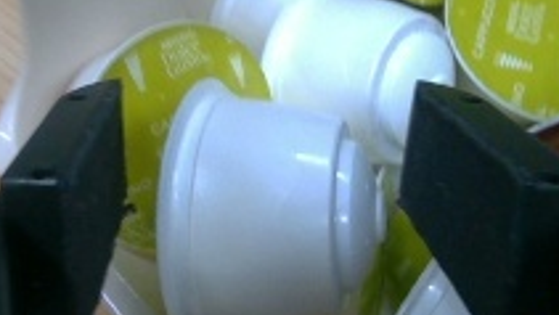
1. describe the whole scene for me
Several white plastic pods are piled together in what looks like a pale container, some showing their green lids and others their white sides. Two black gripper fingers come in from the left and right, on either side of a pod in the foreground. The image is slightly blurry.
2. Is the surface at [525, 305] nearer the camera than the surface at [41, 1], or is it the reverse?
the surface at [525, 305]
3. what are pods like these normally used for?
They're normally put in a capsule machine to brew a single coffee-type drink.
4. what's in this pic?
A close-up of white plastic capsules with green printed lids, with two dark gripper fingers at the left and right edges.
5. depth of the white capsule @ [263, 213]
9.7 centimetres
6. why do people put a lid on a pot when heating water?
The lid traps heat and steam, so the water boils faster.
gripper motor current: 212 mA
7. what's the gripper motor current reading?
The gripper motor current is 212 mA.
